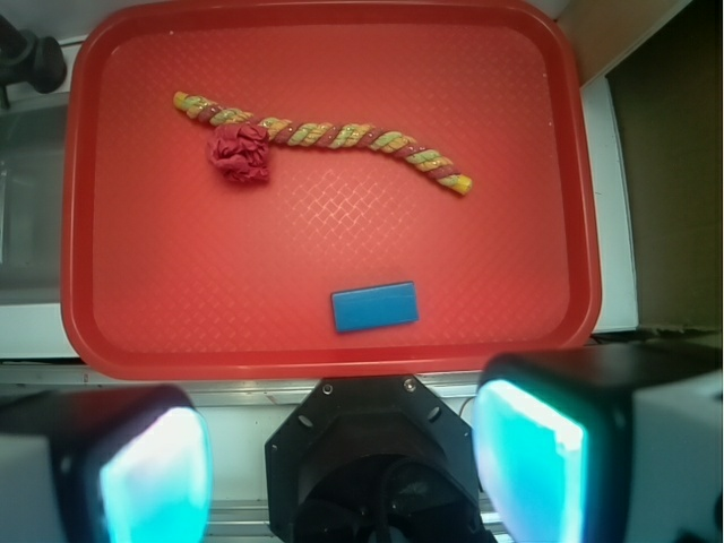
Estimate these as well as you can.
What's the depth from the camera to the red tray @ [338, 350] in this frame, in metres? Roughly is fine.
0.28 metres.
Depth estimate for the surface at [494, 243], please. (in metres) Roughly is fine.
0.29 metres.
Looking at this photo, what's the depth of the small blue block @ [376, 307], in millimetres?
276 millimetres.
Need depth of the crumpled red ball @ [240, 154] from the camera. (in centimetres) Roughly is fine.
26 centimetres.
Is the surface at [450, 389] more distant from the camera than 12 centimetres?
Yes.
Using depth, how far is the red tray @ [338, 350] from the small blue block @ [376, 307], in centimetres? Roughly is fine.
4 centimetres.
